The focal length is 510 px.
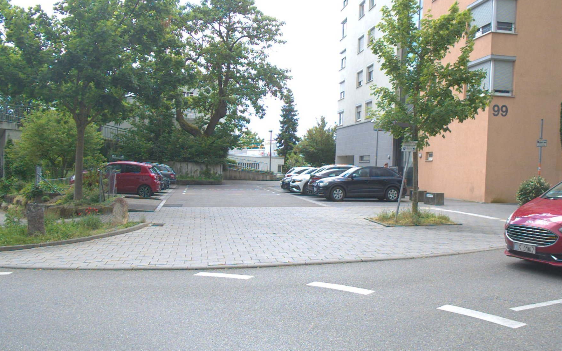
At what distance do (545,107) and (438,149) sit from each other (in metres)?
5.91

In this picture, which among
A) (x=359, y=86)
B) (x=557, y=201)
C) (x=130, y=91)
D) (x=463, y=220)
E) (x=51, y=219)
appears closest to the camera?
(x=557, y=201)

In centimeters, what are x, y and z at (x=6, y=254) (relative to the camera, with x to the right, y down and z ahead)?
(-570, 156, 1077)

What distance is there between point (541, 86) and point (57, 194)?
2173 centimetres

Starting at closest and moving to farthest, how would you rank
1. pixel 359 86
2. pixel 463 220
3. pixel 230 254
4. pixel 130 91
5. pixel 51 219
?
pixel 230 254, pixel 51 219, pixel 463 220, pixel 130 91, pixel 359 86

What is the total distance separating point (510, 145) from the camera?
76.8 ft

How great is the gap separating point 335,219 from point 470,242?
515 cm

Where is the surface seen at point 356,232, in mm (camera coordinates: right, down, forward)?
(1851, 1328, 12613)

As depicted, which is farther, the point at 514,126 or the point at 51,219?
the point at 514,126

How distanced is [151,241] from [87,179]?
1012cm

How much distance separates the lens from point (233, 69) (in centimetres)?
4028

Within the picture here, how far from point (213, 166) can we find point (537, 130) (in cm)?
2353

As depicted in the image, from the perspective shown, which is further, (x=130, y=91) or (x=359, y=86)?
(x=359, y=86)

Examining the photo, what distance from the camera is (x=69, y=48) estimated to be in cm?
1439

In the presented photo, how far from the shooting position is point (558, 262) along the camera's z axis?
739 cm

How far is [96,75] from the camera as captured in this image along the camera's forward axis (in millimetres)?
15947

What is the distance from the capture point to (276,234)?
12.4 meters

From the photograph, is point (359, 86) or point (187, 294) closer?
point (187, 294)

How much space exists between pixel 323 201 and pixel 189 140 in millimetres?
19963

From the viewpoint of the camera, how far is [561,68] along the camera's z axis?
23688mm

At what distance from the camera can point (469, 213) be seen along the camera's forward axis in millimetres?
16661

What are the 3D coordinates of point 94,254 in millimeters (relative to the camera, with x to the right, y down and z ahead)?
(-3695, 1495, 10261)

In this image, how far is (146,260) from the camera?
9.41 metres
